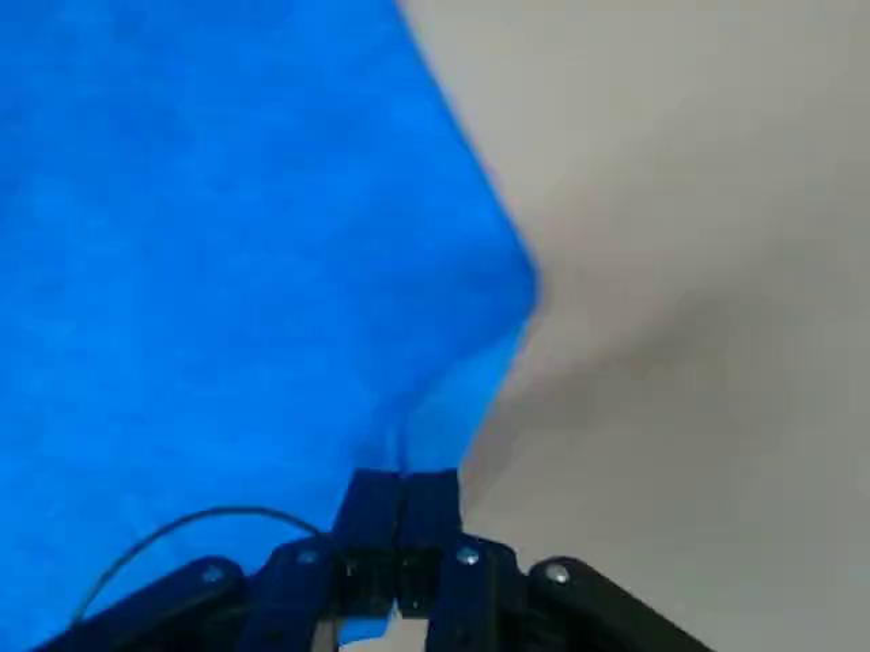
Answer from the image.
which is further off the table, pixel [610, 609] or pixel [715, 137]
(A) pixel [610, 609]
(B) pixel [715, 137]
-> A
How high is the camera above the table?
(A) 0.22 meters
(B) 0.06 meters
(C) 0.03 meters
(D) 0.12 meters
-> A
